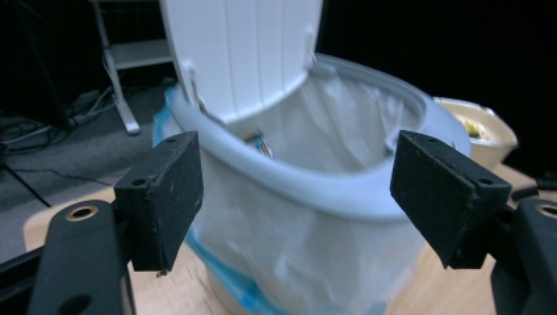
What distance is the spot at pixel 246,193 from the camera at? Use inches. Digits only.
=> 6.4
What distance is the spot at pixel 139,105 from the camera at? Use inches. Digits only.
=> 77.1
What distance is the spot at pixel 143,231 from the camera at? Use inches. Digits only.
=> 2.7
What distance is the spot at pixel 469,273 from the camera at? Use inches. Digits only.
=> 15.6
